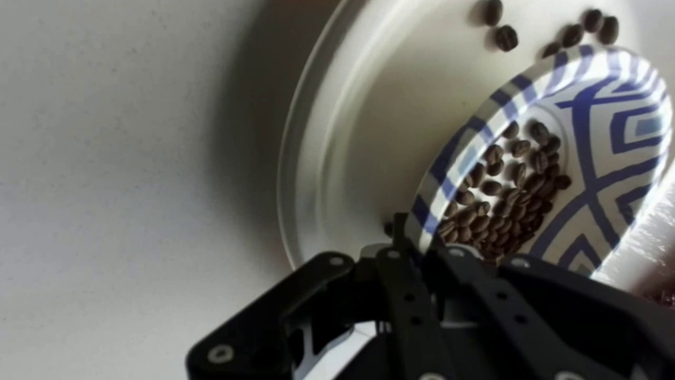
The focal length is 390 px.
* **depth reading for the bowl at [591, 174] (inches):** 7.1
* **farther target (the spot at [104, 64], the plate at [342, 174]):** plate at [342, 174]
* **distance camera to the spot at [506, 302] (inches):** 3.7
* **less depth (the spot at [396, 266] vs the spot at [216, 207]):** spot at [396, 266]
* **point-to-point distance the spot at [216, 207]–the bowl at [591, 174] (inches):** 6.6
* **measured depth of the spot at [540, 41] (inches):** 6.5
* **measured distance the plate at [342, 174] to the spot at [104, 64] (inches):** 3.6
